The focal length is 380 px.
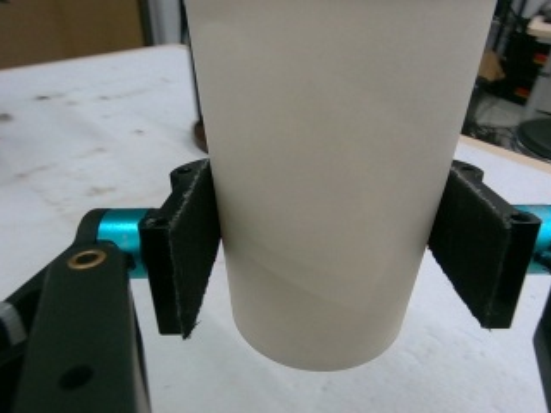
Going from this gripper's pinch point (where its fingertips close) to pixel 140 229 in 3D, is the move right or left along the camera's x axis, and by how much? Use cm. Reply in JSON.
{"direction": "left", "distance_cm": 4.0}

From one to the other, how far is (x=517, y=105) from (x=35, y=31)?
112.21 inches

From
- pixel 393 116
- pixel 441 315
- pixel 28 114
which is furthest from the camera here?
pixel 28 114

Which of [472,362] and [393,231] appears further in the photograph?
[472,362]

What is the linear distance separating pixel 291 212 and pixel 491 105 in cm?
286.1

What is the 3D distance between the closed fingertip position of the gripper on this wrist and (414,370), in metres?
0.123

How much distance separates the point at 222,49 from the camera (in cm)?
6.7

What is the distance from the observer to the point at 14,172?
1.086 ft

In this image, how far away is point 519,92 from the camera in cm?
250.3

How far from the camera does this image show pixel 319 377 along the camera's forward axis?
184mm

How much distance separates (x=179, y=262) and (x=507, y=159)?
0.407m

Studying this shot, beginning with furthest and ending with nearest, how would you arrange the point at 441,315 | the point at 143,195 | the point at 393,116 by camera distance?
1. the point at 143,195
2. the point at 441,315
3. the point at 393,116

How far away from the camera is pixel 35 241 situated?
26.0 cm

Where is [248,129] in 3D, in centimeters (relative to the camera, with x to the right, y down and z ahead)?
(-0.5, -1.5, 7.3)

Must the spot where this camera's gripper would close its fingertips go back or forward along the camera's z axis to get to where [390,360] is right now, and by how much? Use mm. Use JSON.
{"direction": "forward", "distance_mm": 80}

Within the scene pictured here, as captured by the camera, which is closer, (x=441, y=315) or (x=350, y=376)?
(x=350, y=376)

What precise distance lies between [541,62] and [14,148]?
2.909 m

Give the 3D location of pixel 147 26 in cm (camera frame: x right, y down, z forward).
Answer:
(-65.4, -92.2, 193.7)

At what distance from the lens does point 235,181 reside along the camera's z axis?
0.082m

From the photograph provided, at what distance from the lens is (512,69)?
2482 mm

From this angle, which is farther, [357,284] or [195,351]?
[195,351]

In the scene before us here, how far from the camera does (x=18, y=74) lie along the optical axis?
543mm

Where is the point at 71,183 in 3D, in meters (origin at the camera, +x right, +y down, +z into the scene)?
(-0.171, -0.019, 0.321)

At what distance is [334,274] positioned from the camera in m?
0.084

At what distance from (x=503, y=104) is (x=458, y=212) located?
2946 millimetres

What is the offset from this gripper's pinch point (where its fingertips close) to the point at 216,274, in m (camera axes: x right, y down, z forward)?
(-0.051, 0.037, 0.128)

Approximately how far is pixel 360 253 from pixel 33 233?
10.40 inches
